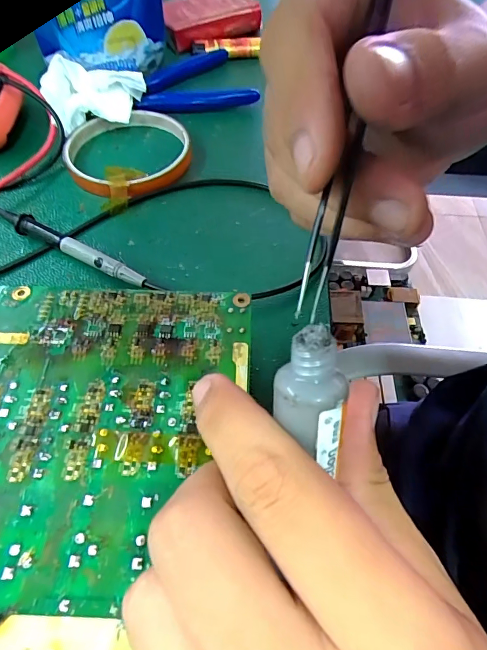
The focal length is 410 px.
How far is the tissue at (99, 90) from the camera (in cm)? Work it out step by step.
Endpoints: (39, 90), (145, 90)
Real size ≈ 7.8 cm
Size in the image = 145 − 39 = 106 px
Depth = focal length × real size / size in the image = 410 × 7.8 / 106 = 30.2 cm
